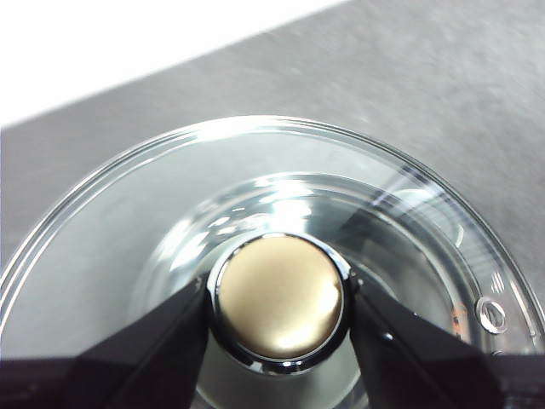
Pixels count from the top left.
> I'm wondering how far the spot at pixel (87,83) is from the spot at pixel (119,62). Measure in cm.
5.9 cm
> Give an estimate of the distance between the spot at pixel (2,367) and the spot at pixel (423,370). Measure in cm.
7.1 cm
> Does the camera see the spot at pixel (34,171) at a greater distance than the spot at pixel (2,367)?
yep
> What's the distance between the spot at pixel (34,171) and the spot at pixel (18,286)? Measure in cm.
44.4 cm
